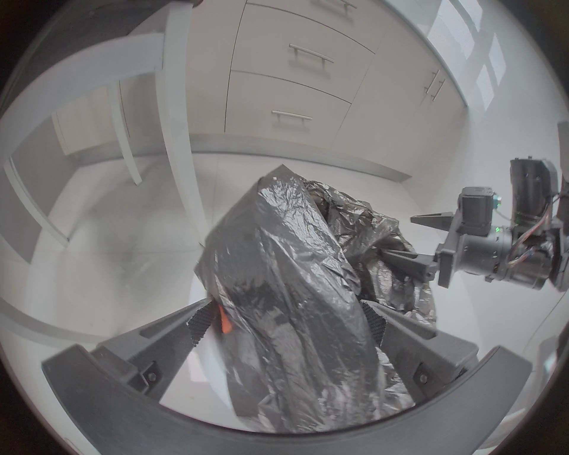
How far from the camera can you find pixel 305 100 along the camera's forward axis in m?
0.440

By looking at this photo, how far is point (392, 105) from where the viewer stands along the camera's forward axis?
467 millimetres

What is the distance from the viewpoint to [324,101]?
0.449m

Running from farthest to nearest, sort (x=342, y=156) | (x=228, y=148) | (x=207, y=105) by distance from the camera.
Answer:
(x=342, y=156), (x=228, y=148), (x=207, y=105)

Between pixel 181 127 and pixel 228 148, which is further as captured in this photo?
pixel 228 148

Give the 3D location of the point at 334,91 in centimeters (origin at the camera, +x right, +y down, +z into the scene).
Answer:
(17.9, -48.8, 41.9)

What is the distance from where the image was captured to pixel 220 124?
0.451 meters

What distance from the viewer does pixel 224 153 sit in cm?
59.9

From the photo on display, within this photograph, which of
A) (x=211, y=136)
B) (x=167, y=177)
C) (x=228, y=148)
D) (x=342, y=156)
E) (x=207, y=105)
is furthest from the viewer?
(x=342, y=156)

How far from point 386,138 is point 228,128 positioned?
737 millimetres

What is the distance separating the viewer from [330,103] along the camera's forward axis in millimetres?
458

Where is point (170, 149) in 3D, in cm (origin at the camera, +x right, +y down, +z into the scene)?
(-14.5, -9.9, 15.3)

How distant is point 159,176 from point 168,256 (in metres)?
0.324

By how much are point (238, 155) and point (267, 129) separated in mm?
181

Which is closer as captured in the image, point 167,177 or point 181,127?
point 181,127

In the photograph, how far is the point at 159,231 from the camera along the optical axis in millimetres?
334

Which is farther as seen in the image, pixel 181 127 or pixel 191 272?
pixel 191 272

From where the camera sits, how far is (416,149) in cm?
68.7

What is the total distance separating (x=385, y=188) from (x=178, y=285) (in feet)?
3.601

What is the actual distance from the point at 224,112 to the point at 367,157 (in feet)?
2.306

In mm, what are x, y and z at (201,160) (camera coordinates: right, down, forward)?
(-332, -269, 536)

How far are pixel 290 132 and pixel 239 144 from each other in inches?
8.69

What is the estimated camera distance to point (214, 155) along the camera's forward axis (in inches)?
22.57
